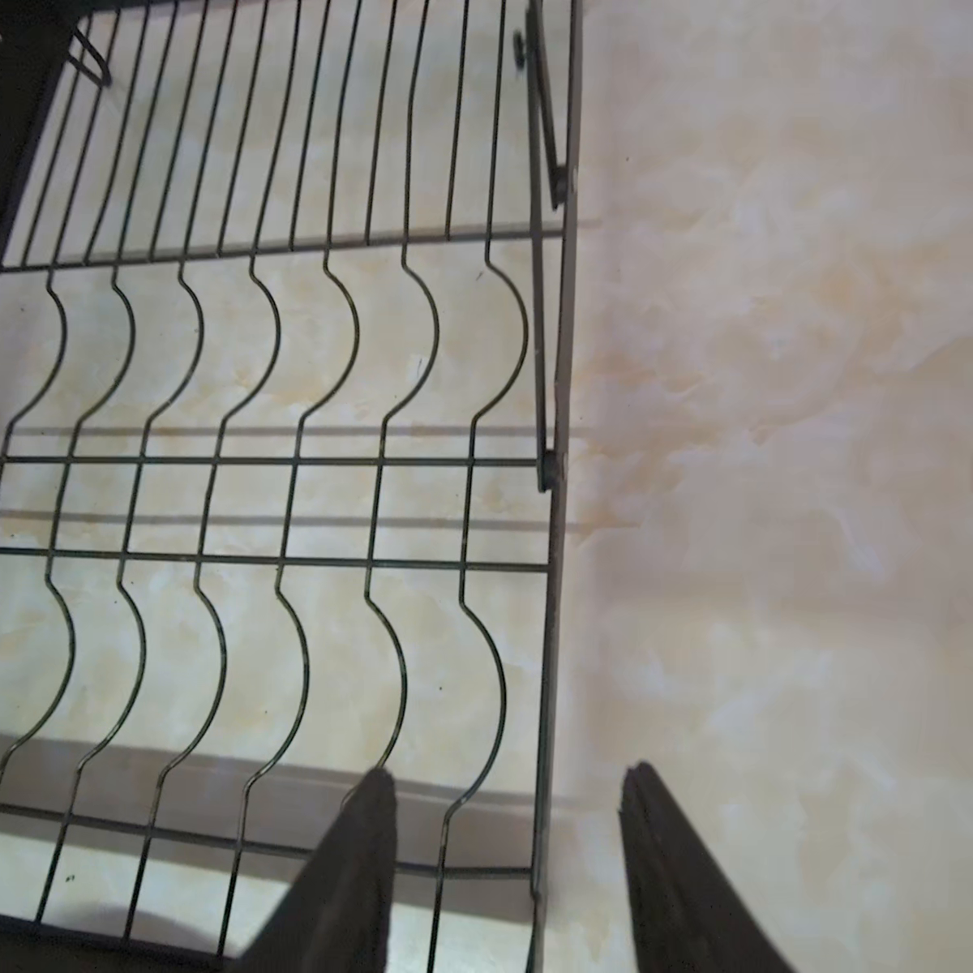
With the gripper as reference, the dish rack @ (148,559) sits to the left.
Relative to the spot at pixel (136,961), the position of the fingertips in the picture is higher.
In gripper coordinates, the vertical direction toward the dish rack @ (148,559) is down.
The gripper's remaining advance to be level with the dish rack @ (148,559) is 14 centimeters.
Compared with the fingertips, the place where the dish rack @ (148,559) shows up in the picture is higher.
